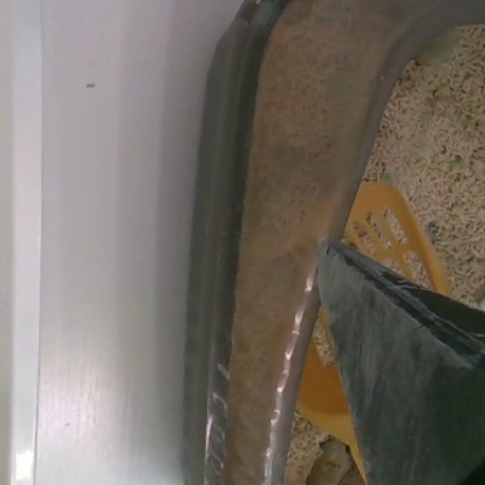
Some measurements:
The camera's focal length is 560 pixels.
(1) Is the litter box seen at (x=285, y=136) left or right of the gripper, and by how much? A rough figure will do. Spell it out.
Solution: Fifty-three millimetres to the right.
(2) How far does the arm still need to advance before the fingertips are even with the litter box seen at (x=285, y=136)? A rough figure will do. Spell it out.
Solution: Seventy-six millimetres.
